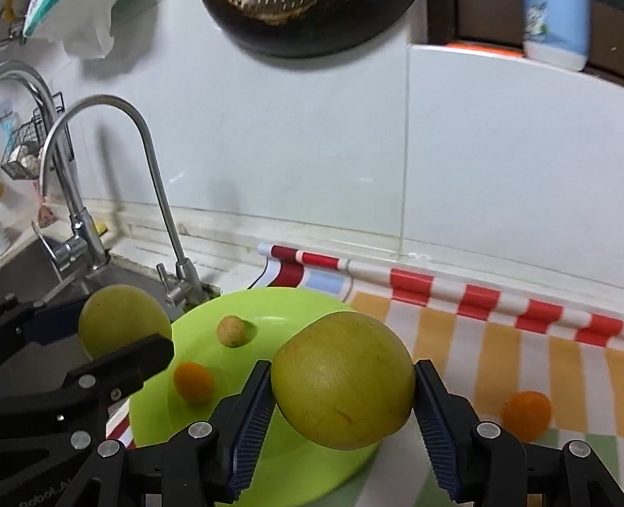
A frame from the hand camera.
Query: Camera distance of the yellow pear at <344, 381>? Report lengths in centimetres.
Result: 9.1 centimetres
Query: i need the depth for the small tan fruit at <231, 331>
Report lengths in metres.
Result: 0.281 metres
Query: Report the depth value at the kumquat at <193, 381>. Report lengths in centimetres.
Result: 22.8 centimetres
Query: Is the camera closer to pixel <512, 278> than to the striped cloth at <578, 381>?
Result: No
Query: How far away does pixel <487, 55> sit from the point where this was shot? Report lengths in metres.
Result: 0.194 metres
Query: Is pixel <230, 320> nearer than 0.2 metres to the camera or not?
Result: No
